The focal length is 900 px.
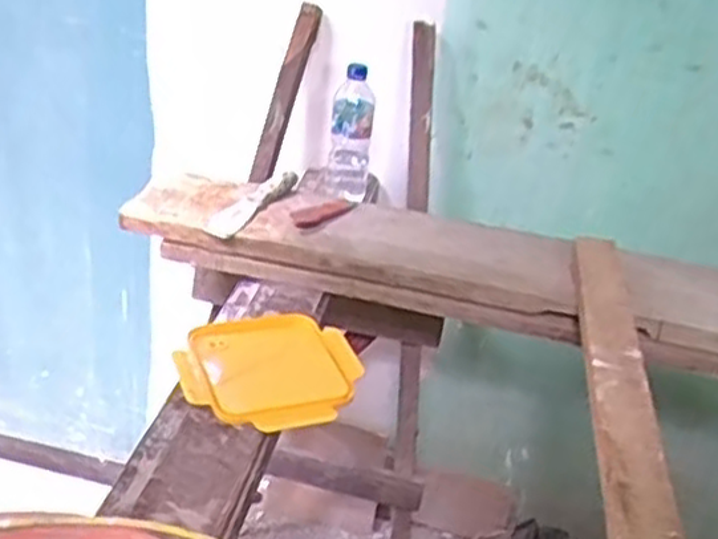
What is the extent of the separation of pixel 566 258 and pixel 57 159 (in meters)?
1.020

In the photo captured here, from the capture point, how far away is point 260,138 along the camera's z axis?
4.991 feet

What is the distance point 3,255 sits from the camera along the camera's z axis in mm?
1848

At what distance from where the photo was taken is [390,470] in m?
1.534

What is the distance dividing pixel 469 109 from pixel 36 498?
1.354m

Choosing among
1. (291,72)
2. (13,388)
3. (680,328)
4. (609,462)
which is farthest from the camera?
(13,388)

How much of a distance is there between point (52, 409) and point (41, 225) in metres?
0.463

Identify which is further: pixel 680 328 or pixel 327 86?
pixel 327 86

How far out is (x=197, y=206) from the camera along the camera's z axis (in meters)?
1.274

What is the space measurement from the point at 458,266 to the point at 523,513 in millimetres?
873

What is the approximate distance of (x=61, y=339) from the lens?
6.286 ft

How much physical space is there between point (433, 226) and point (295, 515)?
34.53 inches

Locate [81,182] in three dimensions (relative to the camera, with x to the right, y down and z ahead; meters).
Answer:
(-0.547, -0.171, 1.751)

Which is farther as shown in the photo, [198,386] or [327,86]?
[327,86]

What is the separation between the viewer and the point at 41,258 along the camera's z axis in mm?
1832

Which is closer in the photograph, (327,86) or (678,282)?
(678,282)

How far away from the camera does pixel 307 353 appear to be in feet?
3.458

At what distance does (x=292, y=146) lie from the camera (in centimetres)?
164.1

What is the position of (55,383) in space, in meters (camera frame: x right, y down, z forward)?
(-0.679, 0.254, 1.982)

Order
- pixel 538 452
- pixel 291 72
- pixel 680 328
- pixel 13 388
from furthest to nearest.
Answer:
pixel 13 388 > pixel 538 452 > pixel 291 72 > pixel 680 328

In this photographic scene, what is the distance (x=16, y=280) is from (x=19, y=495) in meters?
0.579

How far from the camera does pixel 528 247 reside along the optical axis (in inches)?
50.14

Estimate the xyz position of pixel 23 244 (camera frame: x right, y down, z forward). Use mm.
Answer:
(-694, -51, 1831)
